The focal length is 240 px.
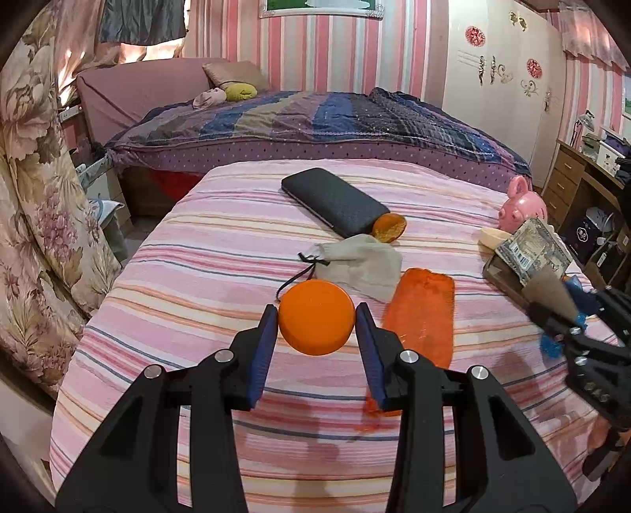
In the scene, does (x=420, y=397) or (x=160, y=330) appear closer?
(x=420, y=397)

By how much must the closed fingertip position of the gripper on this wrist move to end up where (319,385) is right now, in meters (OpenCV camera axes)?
(0.003, 0.060, 0.023)

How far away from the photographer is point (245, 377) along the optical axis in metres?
0.07

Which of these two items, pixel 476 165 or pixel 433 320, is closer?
pixel 433 320

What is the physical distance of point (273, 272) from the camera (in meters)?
0.23

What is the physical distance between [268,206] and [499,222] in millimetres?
362

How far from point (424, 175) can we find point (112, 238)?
2.338 feet

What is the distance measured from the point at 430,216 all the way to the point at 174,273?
331 millimetres

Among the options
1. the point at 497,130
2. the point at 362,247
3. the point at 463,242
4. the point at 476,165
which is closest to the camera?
the point at 362,247

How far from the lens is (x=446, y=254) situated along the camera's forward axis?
0.26 metres

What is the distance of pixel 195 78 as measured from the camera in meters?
1.58

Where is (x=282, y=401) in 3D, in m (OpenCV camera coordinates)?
(-0.022, 0.103, 0.143)

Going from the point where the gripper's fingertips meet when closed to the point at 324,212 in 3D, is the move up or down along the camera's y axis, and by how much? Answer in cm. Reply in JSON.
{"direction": "up", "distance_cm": 8.2}

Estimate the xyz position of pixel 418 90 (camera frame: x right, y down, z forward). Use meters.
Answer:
(1.140, -1.774, 2.105)

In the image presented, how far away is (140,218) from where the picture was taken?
1.16 m

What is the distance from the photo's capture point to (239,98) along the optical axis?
4.831 feet

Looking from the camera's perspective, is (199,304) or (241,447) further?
(199,304)

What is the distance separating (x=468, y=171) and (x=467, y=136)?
0.20 metres

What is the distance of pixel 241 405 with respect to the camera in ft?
0.20

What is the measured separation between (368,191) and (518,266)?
0.784ft

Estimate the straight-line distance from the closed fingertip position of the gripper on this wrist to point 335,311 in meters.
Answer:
0.02

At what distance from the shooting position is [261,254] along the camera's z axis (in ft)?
0.83

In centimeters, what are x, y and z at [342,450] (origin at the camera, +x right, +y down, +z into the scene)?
(1.7, 12.7, 11.6)

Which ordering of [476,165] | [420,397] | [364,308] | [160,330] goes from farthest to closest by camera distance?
[476,165] → [160,330] → [364,308] → [420,397]

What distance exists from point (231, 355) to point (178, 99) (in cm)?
208.8

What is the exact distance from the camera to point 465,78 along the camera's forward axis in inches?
56.93

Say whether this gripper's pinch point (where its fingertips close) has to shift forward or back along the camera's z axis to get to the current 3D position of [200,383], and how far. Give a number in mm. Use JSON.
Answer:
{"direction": "back", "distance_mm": 71}
